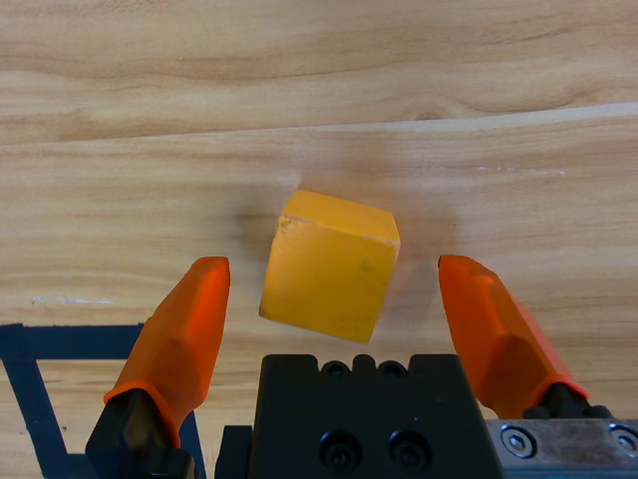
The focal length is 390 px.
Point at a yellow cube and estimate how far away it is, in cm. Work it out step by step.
Location: (331, 265)
Opposite edges: (271, 250), (388, 281)
Size in pixels = √((388 - 271)² + (281 - 250)²) = 121 px
Physical size ≈ 3.9 cm
Distance from the camera = focal length × physical size / size in pixels = 390 × 3.9 / 121 = 12.6 cm
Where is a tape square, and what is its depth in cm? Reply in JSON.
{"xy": [31, 345], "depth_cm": 20.0}
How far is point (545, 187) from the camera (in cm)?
14.9
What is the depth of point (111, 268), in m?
0.181
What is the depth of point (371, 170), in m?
0.154
